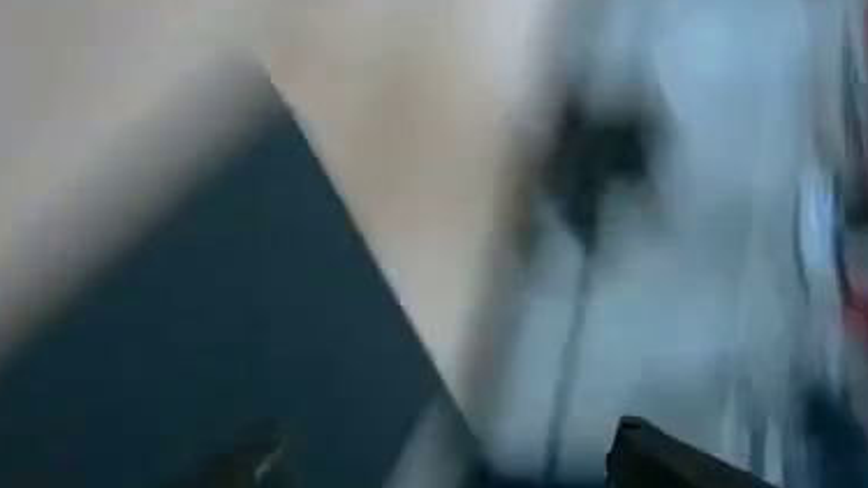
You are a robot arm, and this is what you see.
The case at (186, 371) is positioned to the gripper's left.
